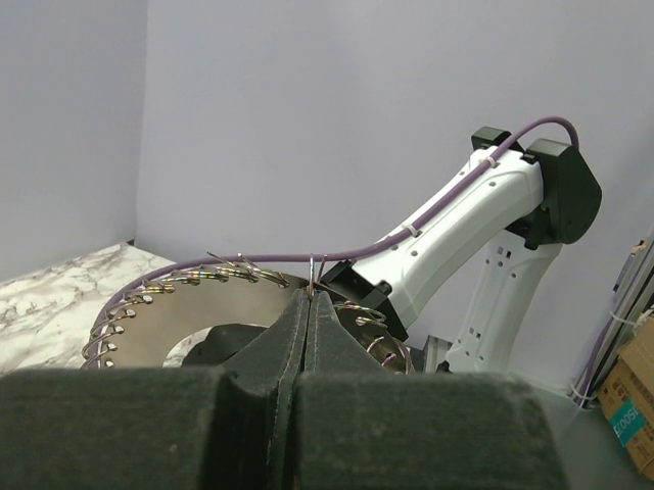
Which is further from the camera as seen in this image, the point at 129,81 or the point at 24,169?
the point at 129,81

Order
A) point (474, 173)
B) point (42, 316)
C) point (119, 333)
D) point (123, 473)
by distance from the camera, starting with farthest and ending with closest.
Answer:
1. point (42, 316)
2. point (474, 173)
3. point (119, 333)
4. point (123, 473)

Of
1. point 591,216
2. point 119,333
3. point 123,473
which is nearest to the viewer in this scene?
point 123,473

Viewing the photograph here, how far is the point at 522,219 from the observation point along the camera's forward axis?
0.400 metres

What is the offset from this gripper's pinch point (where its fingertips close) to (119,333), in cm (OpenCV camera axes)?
(-7.5, 1.4, 0.5)

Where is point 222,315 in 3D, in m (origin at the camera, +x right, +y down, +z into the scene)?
(-0.043, 0.026, 0.159)

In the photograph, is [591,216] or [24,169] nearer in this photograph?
[591,216]

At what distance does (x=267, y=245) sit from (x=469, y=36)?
0.560 metres

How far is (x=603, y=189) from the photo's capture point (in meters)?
0.673

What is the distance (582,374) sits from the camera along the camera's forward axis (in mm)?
752

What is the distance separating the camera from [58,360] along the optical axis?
0.560 metres

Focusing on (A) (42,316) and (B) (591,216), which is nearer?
(B) (591,216)

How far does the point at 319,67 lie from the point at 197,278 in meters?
0.696

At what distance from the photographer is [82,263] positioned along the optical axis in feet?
2.691

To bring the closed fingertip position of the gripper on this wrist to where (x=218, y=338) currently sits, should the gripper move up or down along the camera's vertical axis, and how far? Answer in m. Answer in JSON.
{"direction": "down", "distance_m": 0.043}

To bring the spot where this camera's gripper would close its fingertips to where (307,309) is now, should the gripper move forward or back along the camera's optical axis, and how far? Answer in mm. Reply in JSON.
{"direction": "back", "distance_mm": 28}

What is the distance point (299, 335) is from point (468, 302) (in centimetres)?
76.8

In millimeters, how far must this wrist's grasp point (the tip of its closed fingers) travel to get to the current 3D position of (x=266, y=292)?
18

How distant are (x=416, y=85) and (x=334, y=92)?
0.499 ft

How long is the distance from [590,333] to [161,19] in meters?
1.049

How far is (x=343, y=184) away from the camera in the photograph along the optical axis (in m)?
0.803

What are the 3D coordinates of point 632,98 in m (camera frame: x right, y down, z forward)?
(0.479, -0.240, 0.628)

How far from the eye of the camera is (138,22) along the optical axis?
2.625 feet

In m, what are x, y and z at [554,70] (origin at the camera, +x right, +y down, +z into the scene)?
(0.366, -0.292, 0.645)

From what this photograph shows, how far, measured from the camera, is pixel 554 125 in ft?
2.202

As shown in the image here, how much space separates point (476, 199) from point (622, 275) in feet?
1.705

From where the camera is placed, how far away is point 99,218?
0.870 metres
